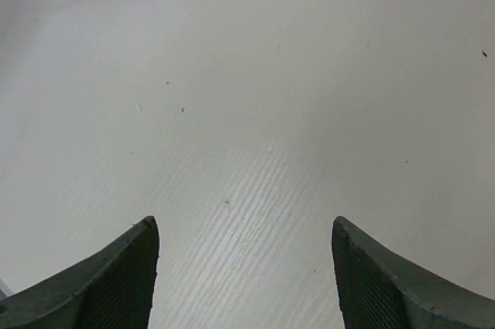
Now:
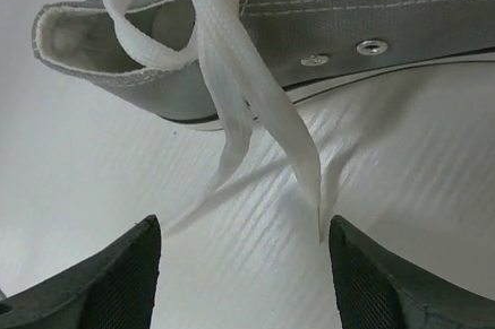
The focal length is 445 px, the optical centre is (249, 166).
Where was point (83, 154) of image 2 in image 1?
[68, 170]
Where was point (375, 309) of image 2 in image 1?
on the gripper
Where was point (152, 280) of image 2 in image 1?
on the gripper
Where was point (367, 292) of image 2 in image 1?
on the gripper
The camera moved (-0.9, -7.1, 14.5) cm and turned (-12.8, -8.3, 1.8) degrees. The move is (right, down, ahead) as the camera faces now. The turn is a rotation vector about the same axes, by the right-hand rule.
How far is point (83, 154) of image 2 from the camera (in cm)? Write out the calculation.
In image 1: (68, 170)
Lens distortion: small
Without the rotation = (68, 170) rotated by (12.8, 8.3, -1.8) degrees = (135, 76)
Disparity in y = 76 - 154 = -78 px
Pixels from centre = 76 - 166 = -90 px
Depth = (focal length * move down - pixels from centre * move ahead) / disparity = (445 * (-7.1) - (-90) * 14.5) / (-78) = (-3159.5 - (-1305)) / (-78) = -1854.5 / (-78) = 23.8 cm
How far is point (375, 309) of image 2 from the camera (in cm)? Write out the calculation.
In image 1: it moves with the camera, so can't triangulate
Depth by eye ~ 9.5 cm
